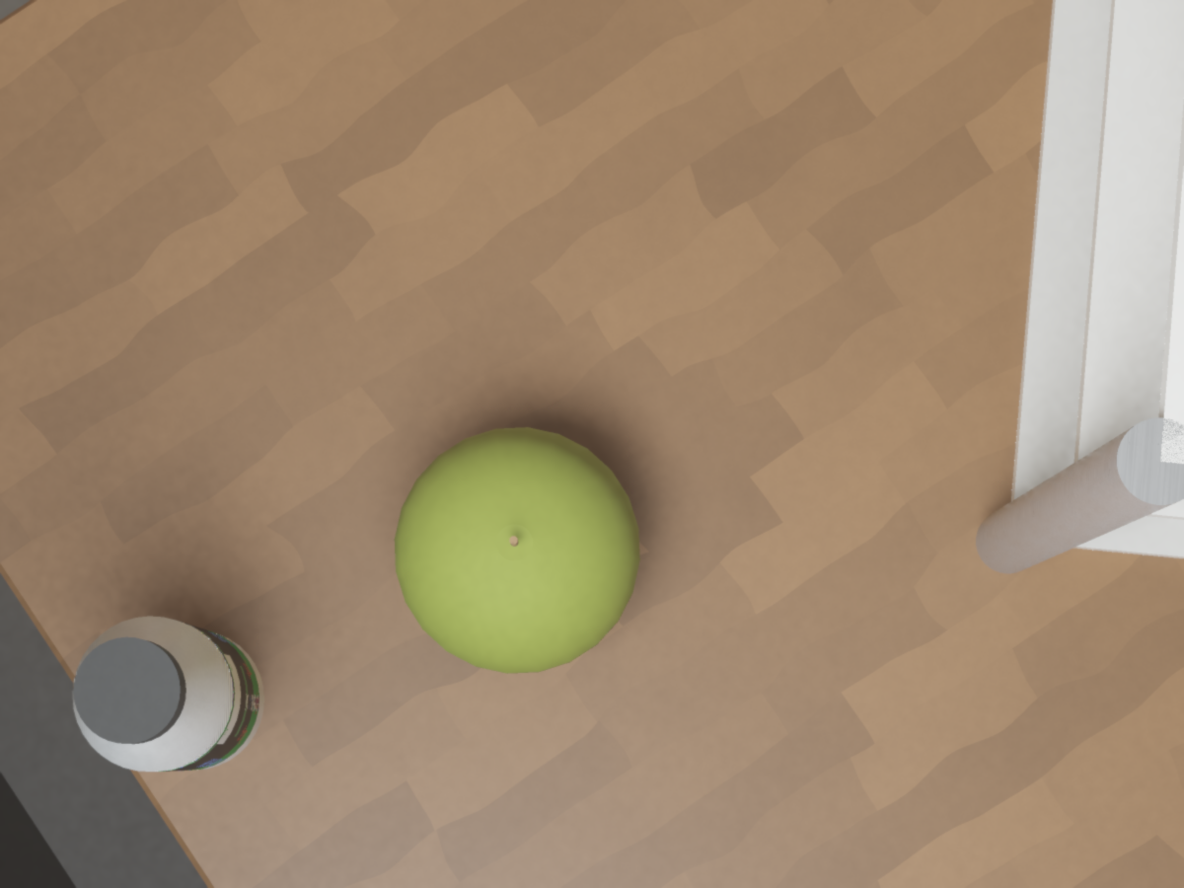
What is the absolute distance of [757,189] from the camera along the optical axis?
1004mm

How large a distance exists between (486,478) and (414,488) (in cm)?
3.1

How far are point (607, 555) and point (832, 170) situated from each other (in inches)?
6.50

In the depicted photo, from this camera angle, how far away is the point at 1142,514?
749 millimetres

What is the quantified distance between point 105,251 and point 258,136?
6.4cm

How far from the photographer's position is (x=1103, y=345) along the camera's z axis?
85.8cm

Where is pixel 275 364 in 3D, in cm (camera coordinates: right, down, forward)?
(-10.5, -2.6, 99.8)

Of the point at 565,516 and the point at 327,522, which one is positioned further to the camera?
the point at 327,522

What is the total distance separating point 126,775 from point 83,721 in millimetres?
831

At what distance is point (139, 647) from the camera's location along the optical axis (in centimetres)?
84.5

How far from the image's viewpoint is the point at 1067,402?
98.9 centimetres

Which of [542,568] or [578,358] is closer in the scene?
[542,568]

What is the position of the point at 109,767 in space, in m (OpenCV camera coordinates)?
(-0.267, 0.179, 1.661)

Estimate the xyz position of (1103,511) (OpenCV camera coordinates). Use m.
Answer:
(0.131, 0.017, 0.766)

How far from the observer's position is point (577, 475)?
93.3 cm

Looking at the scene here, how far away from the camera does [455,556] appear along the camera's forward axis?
0.92 meters

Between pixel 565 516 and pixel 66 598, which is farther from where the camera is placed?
pixel 66 598

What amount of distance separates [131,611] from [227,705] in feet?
0.36

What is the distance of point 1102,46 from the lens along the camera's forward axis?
1001 millimetres

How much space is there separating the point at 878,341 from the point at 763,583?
0.293ft

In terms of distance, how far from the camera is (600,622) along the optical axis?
36.89 inches
